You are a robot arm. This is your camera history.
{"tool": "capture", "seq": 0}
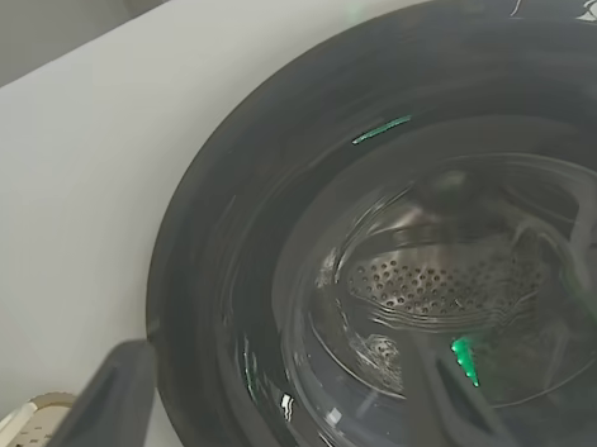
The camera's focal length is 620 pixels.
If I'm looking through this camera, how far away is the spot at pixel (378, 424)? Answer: ~529 mm.
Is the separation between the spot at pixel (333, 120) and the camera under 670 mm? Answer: Yes.
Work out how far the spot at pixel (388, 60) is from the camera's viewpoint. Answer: ~375 mm.
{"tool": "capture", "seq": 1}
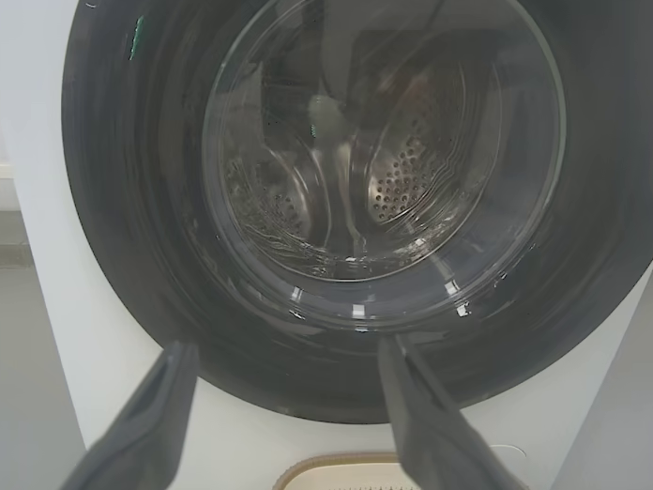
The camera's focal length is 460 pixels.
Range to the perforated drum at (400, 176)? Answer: ~445 mm.
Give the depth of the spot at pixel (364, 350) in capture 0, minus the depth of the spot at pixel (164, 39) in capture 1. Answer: 187 mm.
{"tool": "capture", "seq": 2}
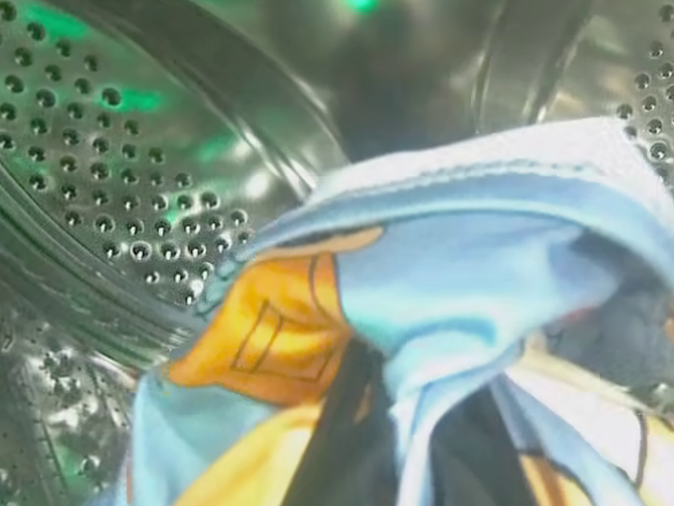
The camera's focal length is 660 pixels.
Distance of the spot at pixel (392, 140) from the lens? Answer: ~338 mm.
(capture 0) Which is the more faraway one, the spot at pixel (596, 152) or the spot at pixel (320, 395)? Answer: The spot at pixel (320, 395).
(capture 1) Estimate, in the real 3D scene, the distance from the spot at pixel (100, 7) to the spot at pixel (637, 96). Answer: ~385 mm.
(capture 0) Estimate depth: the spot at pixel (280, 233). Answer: ~427 mm.
